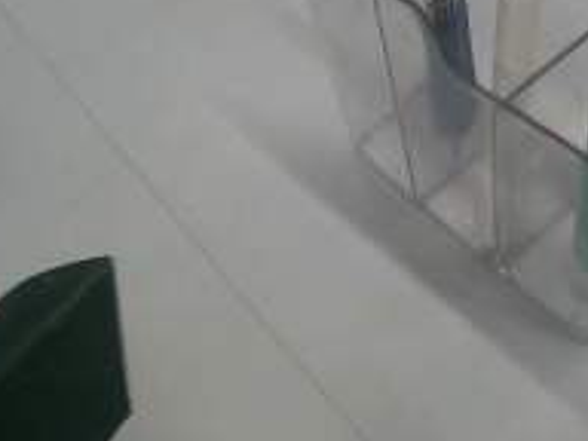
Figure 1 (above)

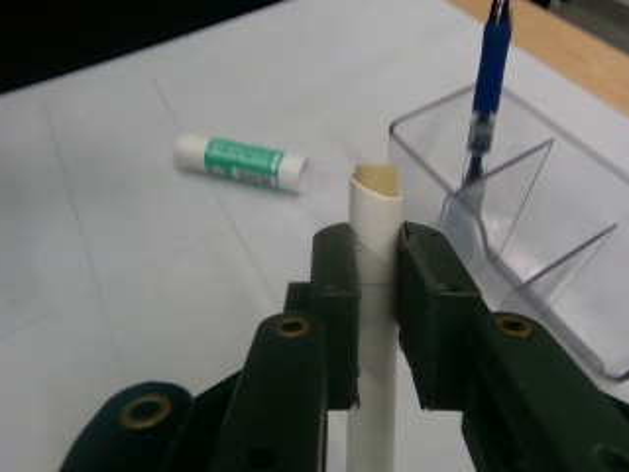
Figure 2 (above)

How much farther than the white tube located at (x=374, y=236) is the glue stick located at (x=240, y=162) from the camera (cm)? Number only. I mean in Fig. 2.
20.6
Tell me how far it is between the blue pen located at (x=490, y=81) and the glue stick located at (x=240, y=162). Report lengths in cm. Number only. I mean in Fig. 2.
16.9
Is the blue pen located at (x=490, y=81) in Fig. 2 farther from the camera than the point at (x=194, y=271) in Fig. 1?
No.
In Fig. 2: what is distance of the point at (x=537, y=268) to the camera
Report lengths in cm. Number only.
24.1
